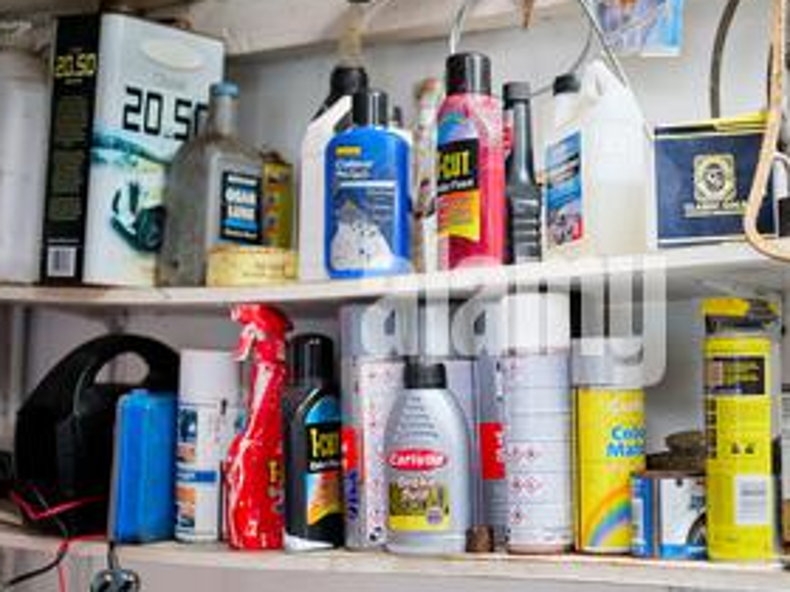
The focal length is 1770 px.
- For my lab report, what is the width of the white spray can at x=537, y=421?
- 6.7 centimeters.
